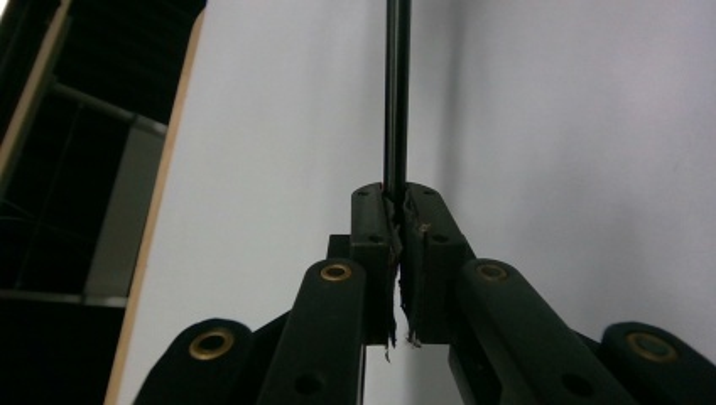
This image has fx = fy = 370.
Query: Camera distance of the rod at [397, 93] in inches?
Result: Roughly 3.9 inches.
Query: How far apart, point to point, are the spot at [117, 286] and the rod at [397, 93] in inches?
Result: It comes to 72.1 inches.
Query: What's the camera's distance to the spot at [117, 286] in inches?
Result: Depth: 61.2 inches.
Query: What's the range from the camera to the spot at [352, 140] in inches?
Result: That's 8.1 inches.
Query: Find the distance between the spot at [434, 137] and the camera. Report lengths in inches.
Result: Estimated at 6.6 inches.
Query: What's the spatial distance between the spot at [233, 213] and the spot at [433, 64] in inches?
Result: Straight line: 7.3 inches.
